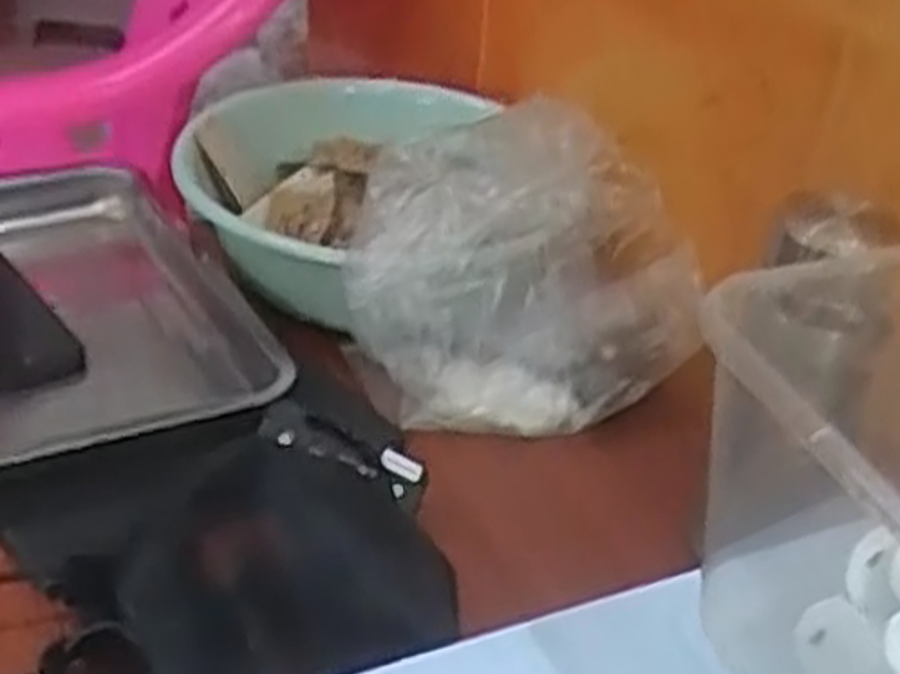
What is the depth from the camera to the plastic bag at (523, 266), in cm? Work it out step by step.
Opposite edges: (345, 266), (698, 266)
Real size parallel to the image plane: about 24.2 cm
Size in pixels = 698 - 345 = 353 px
Focal length: about 1270 px
Depth = focal length * real size / size in pixels = 1270 * 24.2 / 353 = 87.1 cm
